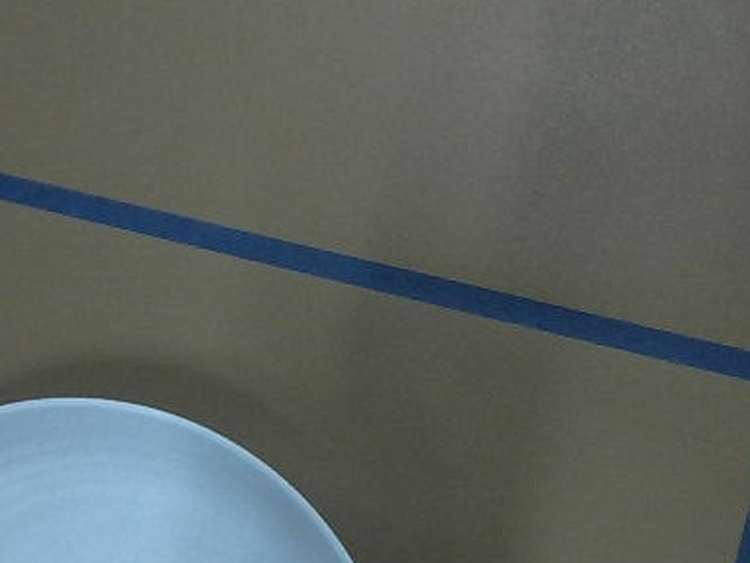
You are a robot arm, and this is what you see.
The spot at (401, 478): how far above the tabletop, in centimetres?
0.0 centimeters
